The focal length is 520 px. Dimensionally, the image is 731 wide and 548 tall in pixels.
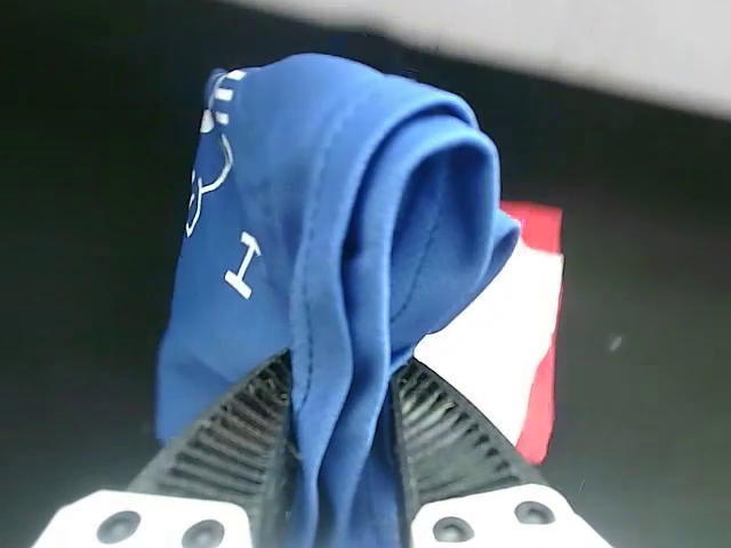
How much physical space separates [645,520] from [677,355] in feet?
0.372

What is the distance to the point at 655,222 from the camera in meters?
0.392

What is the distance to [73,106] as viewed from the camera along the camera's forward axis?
0.326m

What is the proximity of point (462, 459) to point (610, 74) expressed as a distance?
1.356 ft

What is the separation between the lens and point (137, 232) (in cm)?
31.5

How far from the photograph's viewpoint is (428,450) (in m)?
0.092

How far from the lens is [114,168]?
0.322m

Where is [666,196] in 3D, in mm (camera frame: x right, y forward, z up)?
(236, 401, 53)

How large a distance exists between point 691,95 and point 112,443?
0.479m

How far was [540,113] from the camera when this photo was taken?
399mm

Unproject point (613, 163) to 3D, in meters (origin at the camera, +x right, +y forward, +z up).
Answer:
(0.195, 0.400, 0.079)

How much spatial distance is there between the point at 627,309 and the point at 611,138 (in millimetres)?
136

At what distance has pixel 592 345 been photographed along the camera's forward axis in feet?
1.170

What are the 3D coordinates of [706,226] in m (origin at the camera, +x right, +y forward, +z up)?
(0.267, 0.401, 0.031)

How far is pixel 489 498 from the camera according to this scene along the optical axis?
0.078 meters

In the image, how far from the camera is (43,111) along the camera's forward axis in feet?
1.055

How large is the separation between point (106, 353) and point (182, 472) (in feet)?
0.781

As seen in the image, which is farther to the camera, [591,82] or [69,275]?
[591,82]

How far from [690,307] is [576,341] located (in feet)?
0.322

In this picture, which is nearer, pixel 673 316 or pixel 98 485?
pixel 98 485

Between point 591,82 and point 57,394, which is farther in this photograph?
point 591,82
